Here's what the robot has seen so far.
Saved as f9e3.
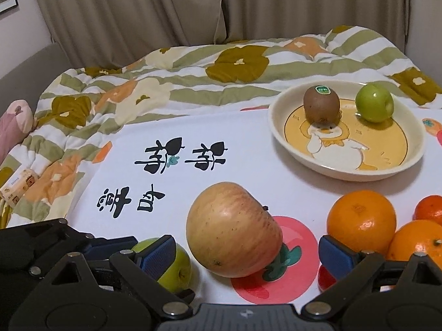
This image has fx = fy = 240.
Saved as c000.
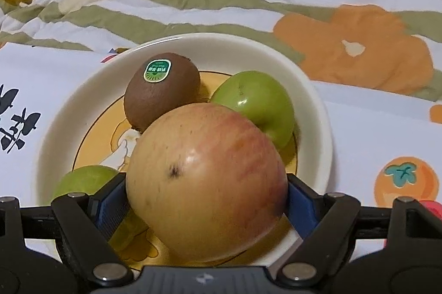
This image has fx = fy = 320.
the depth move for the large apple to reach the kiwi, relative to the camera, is farther
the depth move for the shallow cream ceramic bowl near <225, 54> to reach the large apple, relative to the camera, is closer
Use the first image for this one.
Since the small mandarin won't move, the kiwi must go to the right in the image to meet it.
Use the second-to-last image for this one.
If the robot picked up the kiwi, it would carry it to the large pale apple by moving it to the left in the frame.
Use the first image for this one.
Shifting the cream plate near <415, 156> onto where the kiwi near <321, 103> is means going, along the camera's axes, 82 millimetres to the left, 69 millimetres up and 72 millimetres forward.
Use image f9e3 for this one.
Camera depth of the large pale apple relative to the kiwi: closer.
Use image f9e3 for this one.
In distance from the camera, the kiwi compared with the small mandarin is farther.
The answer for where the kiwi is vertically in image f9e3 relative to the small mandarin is up.
